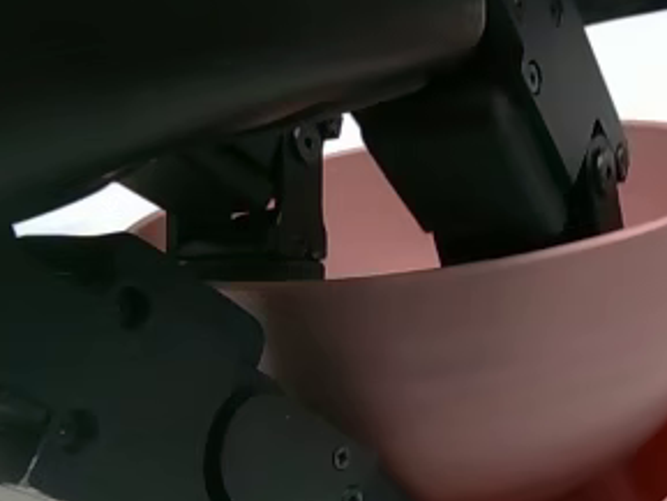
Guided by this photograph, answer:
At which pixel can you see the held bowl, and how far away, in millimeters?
[536,312], 116 millimeters

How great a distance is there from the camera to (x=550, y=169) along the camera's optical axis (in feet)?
0.395

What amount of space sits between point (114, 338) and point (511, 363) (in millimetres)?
52

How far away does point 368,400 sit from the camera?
4.93 inches

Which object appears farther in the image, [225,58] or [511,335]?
[511,335]

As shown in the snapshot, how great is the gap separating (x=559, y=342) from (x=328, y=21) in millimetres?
59

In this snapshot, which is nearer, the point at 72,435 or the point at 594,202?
the point at 72,435

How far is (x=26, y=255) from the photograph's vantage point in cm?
8.5

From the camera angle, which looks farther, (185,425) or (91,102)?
(185,425)

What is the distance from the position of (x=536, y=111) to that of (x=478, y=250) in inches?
0.99

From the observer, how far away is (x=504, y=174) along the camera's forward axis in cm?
11.7

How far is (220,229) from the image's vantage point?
0.494 ft

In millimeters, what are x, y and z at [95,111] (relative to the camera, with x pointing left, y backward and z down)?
(16, -68, -10)

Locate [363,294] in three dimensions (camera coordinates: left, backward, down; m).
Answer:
(-0.004, -0.117, 0.006)

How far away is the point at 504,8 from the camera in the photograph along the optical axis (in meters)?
0.107

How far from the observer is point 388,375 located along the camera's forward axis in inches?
4.78

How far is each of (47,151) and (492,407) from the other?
0.074m

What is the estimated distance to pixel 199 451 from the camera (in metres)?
0.100
